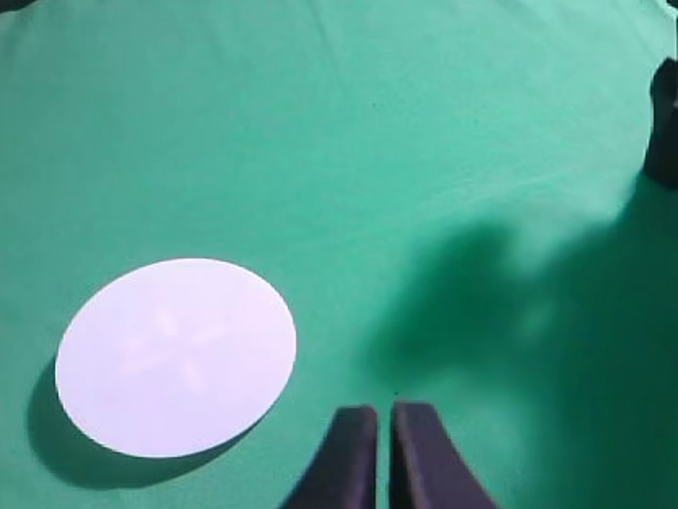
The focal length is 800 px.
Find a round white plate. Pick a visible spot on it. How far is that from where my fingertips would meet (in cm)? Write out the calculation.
Where the fingertips would meet: pixel (387, 467), depth ≈ 12.0 cm
Round white plate: pixel (179, 355), depth ≈ 40.1 cm
Forward = object depth − fingertip depth = 40.1 − 12.0 = 28.1 cm
Right of the fingertips ≈ -9.9 cm
Down from the fingertips ≈ 1.8 cm
Total distance = √(forward² + right² + down²) = √(28.1² + (-9.9)² + 1.8²) = 29.8 cm
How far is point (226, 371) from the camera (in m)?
0.39
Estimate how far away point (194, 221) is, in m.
0.47
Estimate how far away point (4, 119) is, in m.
0.56
